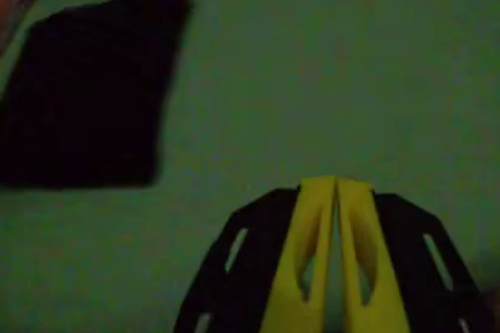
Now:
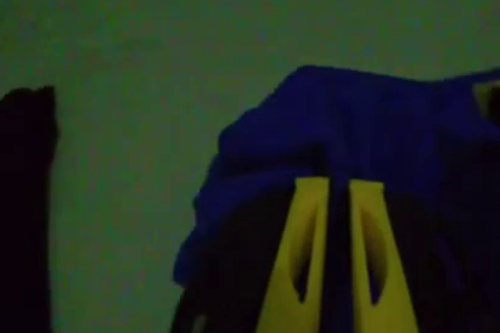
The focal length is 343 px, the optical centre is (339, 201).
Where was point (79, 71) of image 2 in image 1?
out of view
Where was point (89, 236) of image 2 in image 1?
[207, 57]
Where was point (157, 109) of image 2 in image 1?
[257, 10]
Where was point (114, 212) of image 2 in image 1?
[225, 49]
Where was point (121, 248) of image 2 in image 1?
[225, 64]
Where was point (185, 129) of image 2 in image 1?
[272, 21]
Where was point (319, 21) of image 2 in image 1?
out of view
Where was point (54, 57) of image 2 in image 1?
out of view
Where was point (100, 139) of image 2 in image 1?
[221, 18]
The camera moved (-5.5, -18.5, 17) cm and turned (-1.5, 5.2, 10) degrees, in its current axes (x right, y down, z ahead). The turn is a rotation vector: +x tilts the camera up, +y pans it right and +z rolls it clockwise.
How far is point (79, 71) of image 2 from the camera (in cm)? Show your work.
In image 1: out of view, so can't triangulate
Depth by eye ≈ 25.9 cm
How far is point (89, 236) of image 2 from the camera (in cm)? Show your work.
In image 1: (207, 57)
Lens distortion: too large to triangulate
Depth by eye ≈ 20.6 cm
